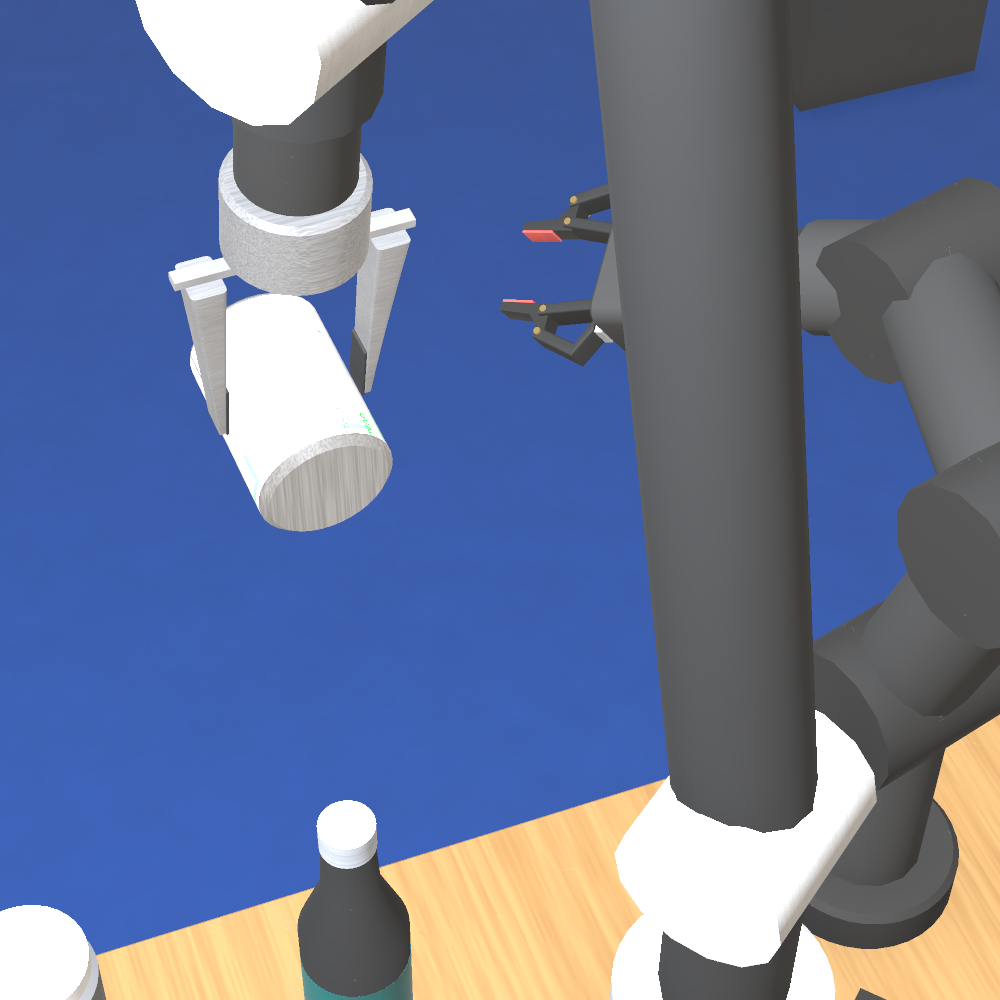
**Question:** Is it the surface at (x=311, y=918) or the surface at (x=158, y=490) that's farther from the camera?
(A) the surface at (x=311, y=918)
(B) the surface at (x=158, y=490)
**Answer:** (B)

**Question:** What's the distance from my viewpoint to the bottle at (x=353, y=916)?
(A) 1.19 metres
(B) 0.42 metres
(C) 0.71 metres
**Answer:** (A)

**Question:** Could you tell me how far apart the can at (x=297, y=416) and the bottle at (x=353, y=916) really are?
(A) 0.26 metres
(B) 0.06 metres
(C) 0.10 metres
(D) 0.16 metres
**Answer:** (A)

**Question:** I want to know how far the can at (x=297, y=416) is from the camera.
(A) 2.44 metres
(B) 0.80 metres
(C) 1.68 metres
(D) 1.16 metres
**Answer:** (D)

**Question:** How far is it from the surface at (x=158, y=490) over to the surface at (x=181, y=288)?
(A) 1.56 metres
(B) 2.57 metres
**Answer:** (A)

